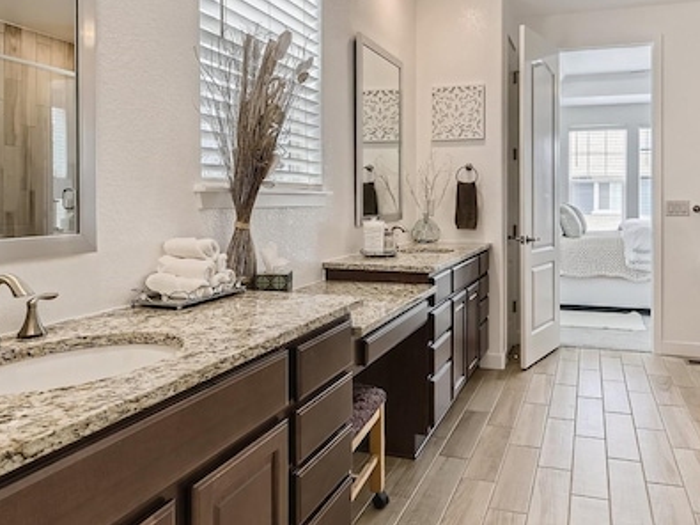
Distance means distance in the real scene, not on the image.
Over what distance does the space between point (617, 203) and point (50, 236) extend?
8049 mm

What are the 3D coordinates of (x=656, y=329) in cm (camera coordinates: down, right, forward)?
(51, 234, 413)

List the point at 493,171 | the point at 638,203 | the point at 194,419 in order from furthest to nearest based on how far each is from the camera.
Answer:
the point at 638,203, the point at 493,171, the point at 194,419

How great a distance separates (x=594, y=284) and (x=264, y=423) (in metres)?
5.08

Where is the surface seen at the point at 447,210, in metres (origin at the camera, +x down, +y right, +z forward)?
(-0.37, 0.69, 3.92)

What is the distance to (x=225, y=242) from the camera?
6.80 ft

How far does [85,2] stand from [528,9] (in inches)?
142

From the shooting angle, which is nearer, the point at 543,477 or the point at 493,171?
the point at 543,477

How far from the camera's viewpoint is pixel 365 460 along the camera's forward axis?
2.26 metres

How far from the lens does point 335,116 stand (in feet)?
9.19

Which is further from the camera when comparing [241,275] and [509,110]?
[509,110]

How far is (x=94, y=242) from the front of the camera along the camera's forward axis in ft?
5.01

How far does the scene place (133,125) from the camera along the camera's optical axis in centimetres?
163

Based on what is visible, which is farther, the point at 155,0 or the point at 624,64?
the point at 624,64

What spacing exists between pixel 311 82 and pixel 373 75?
752 mm

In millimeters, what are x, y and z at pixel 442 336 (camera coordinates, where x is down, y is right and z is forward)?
(347, 449, 2720)

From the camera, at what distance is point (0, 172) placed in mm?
1304

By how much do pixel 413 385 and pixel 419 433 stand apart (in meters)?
0.22

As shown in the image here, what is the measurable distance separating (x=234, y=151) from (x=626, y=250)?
4709mm

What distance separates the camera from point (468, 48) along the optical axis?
12.4 feet

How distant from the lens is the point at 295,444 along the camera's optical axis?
1.42 meters

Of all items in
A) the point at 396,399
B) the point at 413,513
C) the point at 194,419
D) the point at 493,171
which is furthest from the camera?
the point at 493,171

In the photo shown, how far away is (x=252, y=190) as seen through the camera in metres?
1.91
